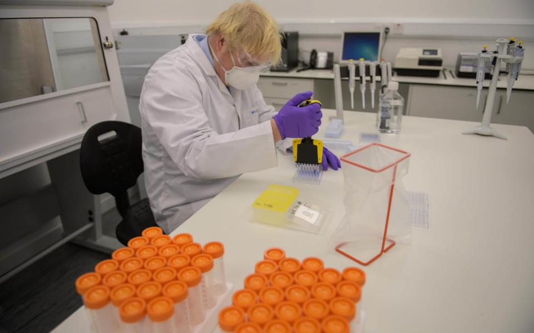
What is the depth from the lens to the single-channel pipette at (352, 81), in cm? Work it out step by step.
Edges: (351, 60), (353, 108)
Real size parallel to the image plane ~ 24.0 cm
Size in the image = sqrt((353 - 351)**2 + (108 - 60)**2) = 48 px
Focal length ~ 340 px
Depth = focal length * real size / size in the image = 340 * 24.0 / 48 = 170.0 cm
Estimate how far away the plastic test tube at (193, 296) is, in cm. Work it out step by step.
Edges: (187, 266), (203, 321)
Real size parallel to the image plane ~ 9.7 cm
Size in the image = sqrt((203 - 187)**2 + (321 - 266)**2) = 57 px
Depth = focal length * real size / size in the image = 340 * 9.7 / 57 = 57.9 cm
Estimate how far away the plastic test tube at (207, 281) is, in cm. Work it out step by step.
Edges: (199, 253), (214, 305)
Real size parallel to the image plane ~ 9.9 cm
Size in the image = sqrt((214 - 199)**2 + (305 - 253)**2) = 54 px
Depth = focal length * real size / size in the image = 340 * 9.9 / 54 = 62.3 cm
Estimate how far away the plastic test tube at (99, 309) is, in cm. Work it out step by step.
Edges: (94, 286), (107, 332)
Real size parallel to the image plane ~ 7.7 cm
Size in the image = sqrt((107 - 94)**2 + (332 - 286)**2) = 48 px
Depth = focal length * real size / size in the image = 340 * 7.7 / 48 = 54.5 cm
